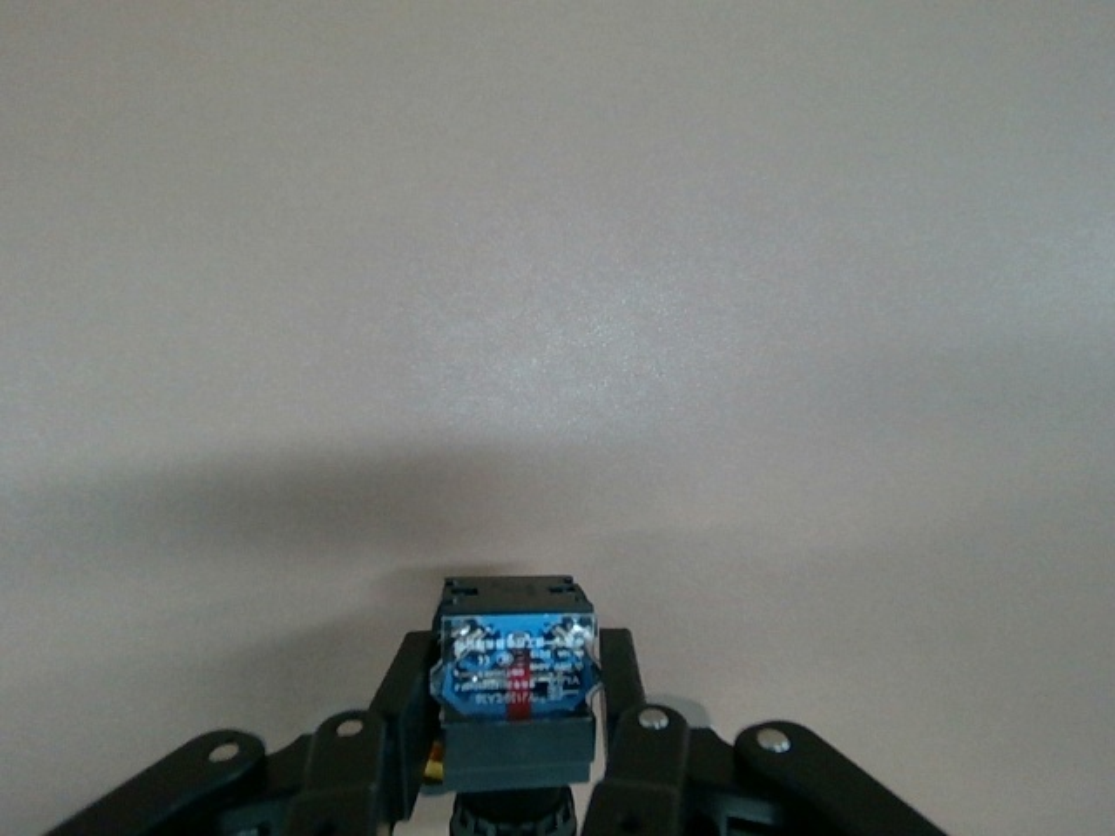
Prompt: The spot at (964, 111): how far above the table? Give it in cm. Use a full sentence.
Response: The spot at (964, 111) is 0.0 cm above the table.

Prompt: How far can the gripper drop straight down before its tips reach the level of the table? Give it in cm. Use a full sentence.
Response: The fingertips are 4.8 cm off the table.

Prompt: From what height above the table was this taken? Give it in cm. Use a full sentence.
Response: The lens's height over the table is 21.1 cm.

